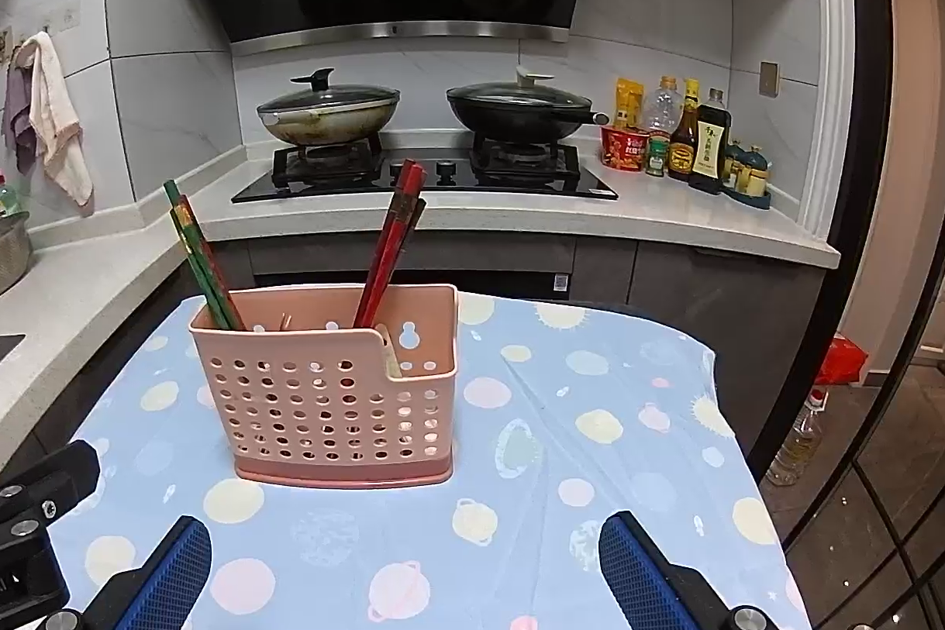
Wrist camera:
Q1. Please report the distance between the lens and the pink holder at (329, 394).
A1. 32.7cm

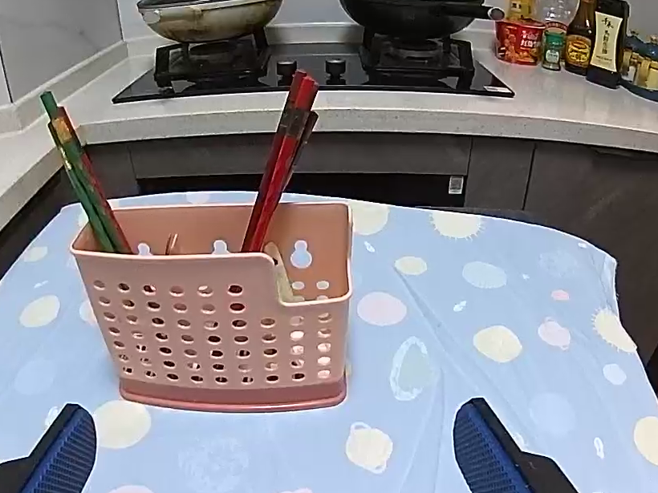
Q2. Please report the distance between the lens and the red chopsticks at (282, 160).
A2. 31.2cm

